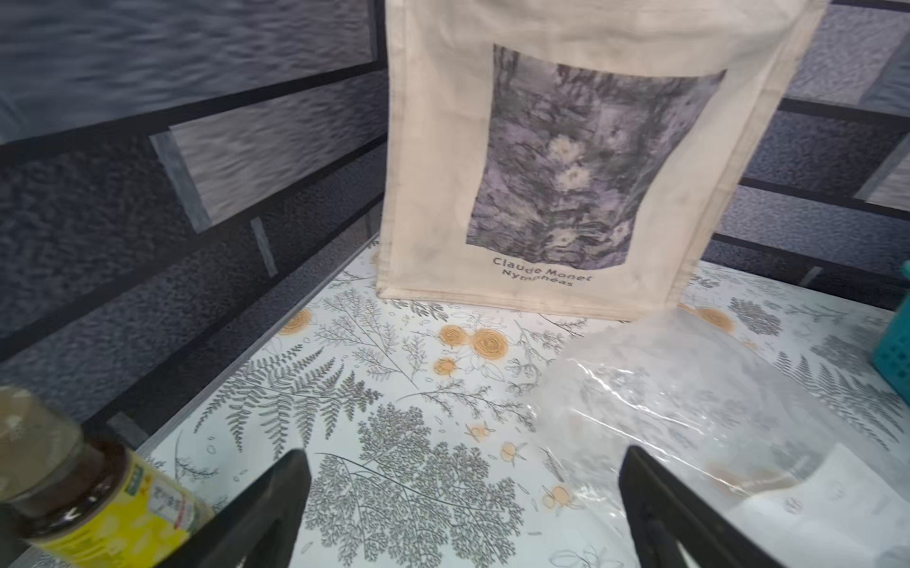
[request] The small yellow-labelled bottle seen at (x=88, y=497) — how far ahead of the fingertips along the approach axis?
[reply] 0.8 in.
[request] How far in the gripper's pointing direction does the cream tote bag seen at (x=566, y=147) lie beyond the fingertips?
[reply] 7.1 in.
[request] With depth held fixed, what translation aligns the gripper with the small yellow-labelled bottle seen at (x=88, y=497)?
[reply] Left 6.1 in; down 1.9 in.
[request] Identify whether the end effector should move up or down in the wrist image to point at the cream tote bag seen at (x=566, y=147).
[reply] Up.
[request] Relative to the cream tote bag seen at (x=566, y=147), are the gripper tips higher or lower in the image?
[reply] Lower.
